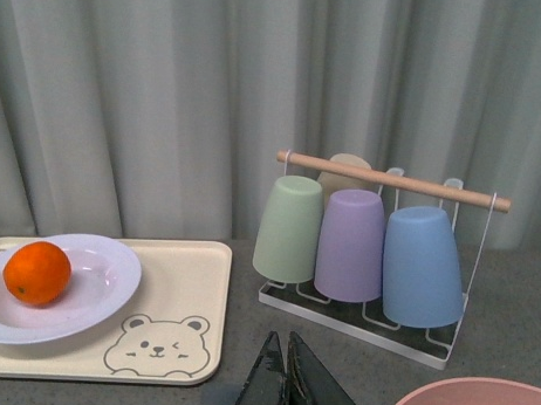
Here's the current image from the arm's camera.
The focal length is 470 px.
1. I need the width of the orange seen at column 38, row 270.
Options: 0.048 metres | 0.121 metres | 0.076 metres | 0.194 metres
0.076 metres
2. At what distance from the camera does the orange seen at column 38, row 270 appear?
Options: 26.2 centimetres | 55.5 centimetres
55.5 centimetres
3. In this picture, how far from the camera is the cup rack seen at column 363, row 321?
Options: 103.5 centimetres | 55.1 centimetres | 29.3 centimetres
55.1 centimetres
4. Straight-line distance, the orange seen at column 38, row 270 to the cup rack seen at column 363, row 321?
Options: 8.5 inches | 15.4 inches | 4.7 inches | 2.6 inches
15.4 inches
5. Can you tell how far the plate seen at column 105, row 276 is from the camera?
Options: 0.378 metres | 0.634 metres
0.634 metres
